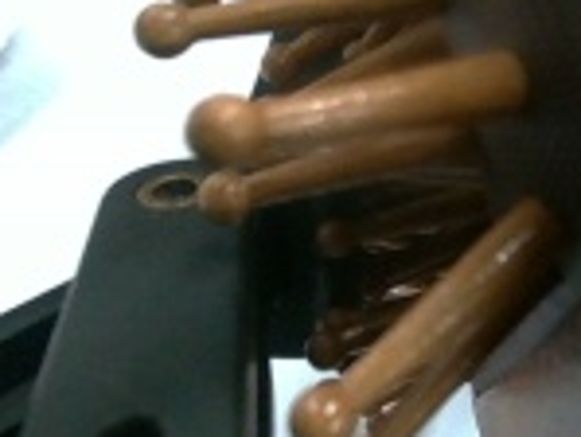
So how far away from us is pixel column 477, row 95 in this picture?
2.5 in
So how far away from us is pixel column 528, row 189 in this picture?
2.7 in
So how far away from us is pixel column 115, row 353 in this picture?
2.8 in
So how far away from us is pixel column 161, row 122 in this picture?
12.6 in
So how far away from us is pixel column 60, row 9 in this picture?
12.8 in
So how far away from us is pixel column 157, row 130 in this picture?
12.5 in
